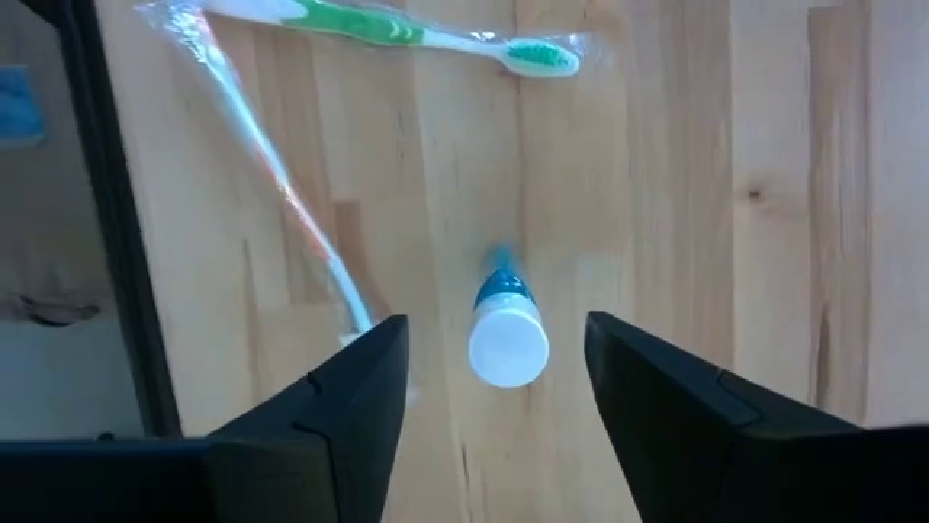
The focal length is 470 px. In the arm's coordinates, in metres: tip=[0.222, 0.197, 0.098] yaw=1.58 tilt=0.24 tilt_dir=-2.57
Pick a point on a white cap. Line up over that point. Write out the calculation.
White cap: at (508, 343)
Going straight down, the gripper lands at: (510, 311)
Gap right in the picture ≈ -0.001 m
Gap up in the picture ≈ -0.009 m
Picture right, in the arm's axes = (cos(yaw), sin(yaw)) = (cos(1.58), sin(1.58)) = (-0.009, 1.000)
Picture up, in the arm's axes = (-sin(yaw), cos(yaw)) = (-1.000, -0.009)
Move = gap right * picture right + gap up * picture up = -0.001 * (-0.009, 1.000) + (-0.009) * (-1.000, -0.009) = (0.009, -0.001) m
Goal = tip + move = (0.222, 0.197) + (0.009, -0.001) = (0.231, 0.196) m
Distance to move = sqrt(0.009^2 + (-0.001)^2) = 0.009 m
Lined up to begin with (within 0.02 m)? 0.009 < 0.02, so yes
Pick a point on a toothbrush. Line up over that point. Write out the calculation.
Toothbrush: at (537, 58)
Going straight down, the gripper lands at: (510, 311)
Gap right in the picture ≈ 0.007 m
Gap up in the picture ≈ 0.088 m
Picture right, in the arm's axes = (cos(yaw), sin(yaw)) = (cos(1.58), sin(1.58)) = (-0.009, 1.000)
Picture up, in the arm's axes = (-sin(yaw), cos(yaw)) = (-1.000, -0.009)
Move = gap right * picture right + gap up * picture up = 0.007 * (-0.009, 1.000) + 0.088 * (-1.000, -0.009) = (-0.088, 0.006) m
Goal = tip + move = (0.222, 0.197) + (-0.088, 0.006) = (0.134, 0.203) m
Distance to move = sqrt((-0.088)^2 + 0.006^2) = 0.088 m
Lined up to begin with (within 0.02 m)? 0.088 >= 0.02, so no
